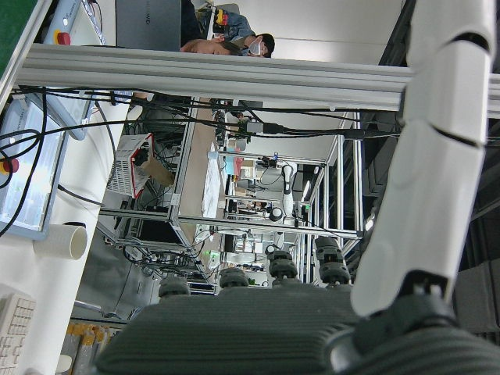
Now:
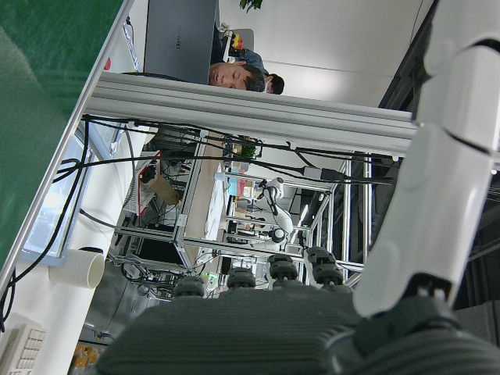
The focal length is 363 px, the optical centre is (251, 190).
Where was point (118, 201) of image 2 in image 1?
[101, 179]
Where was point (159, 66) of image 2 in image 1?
[130, 41]
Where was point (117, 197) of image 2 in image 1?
[100, 175]
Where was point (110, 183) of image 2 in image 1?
[91, 161]
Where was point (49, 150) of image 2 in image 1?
out of view
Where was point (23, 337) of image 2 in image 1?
[11, 306]
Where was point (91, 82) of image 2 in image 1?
[20, 46]
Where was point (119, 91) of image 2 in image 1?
[66, 60]
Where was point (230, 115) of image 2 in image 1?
[172, 76]
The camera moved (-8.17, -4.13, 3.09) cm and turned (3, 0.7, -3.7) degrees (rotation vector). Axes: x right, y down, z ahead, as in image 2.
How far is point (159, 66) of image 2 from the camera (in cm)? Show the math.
Same point in image 1: (130, 41)
Lens distortion: small
Without the rotation = (130, 41) rotated by (-3, -0.7, 3.7) degrees = (137, 55)
Disparity in x = 137 - 159 = -22 px
Pixels from centre = 137 - 251 = -114 px
Depth = (focal length * move right - pixels from centre * move ahead) / disparity = (363 * (-8.17) - (-114) * 3.09) / (-22) = (-2965.71 - (-352.26)) / (-22) = -2613.45 / (-22) = 118.8 cm
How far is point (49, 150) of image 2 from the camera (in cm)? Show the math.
Same point in image 1: out of view, so can't triangulate
Estimated depth: about 30.3 cm
